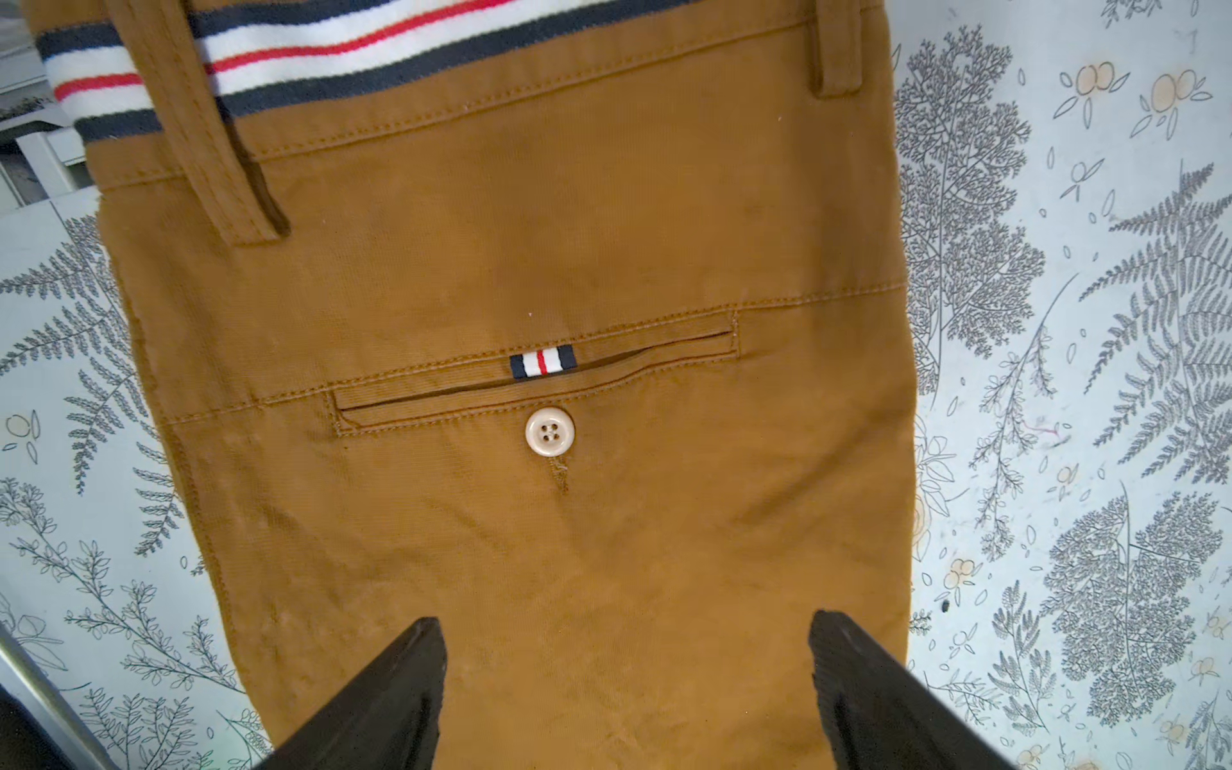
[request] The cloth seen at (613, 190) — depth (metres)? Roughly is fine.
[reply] Roughly 0.14 metres from the viewpoint.
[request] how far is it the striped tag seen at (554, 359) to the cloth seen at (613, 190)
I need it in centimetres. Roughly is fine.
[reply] It's about 5 centimetres.
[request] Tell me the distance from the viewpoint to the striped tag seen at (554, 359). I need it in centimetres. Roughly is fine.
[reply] The camera is 15 centimetres from the striped tag seen at (554, 359).
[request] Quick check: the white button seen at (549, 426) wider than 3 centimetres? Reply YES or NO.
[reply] NO.
